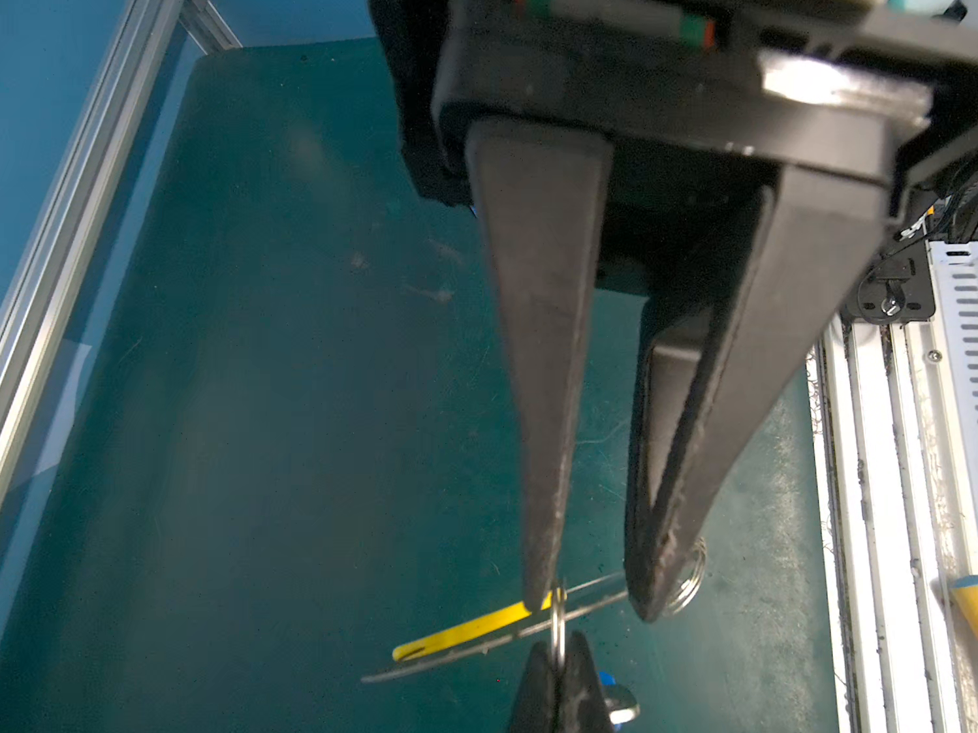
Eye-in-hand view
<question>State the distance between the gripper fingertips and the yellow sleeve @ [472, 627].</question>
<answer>0.287 m</answer>
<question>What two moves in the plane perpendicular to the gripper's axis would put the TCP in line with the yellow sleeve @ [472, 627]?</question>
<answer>left 0.065 m, then down 0.223 m</answer>
